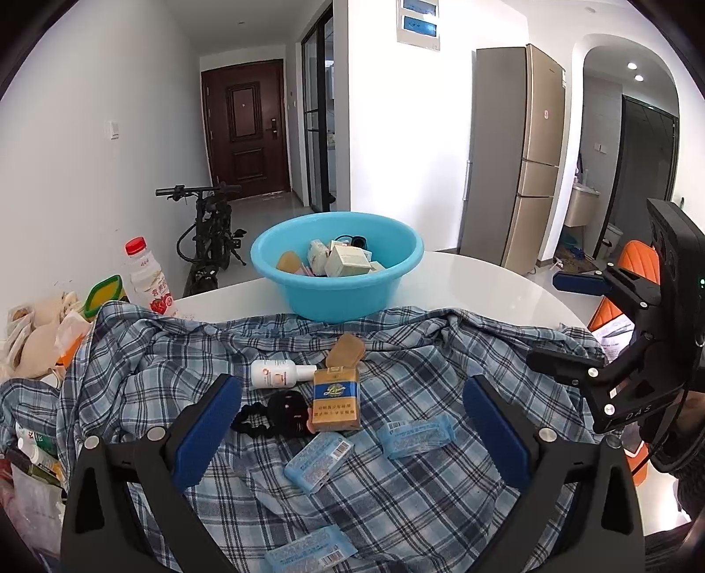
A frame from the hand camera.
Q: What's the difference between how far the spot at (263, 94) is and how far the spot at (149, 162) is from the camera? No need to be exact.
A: The spot at (263, 94) sits 173cm further back.
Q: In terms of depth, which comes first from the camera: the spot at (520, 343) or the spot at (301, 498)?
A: The spot at (301, 498) is closest.
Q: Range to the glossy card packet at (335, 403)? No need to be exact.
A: I'd estimate 29cm.
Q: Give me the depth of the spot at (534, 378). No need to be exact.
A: I'd say 34cm.
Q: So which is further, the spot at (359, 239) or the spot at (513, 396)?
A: The spot at (359, 239), I'd say.
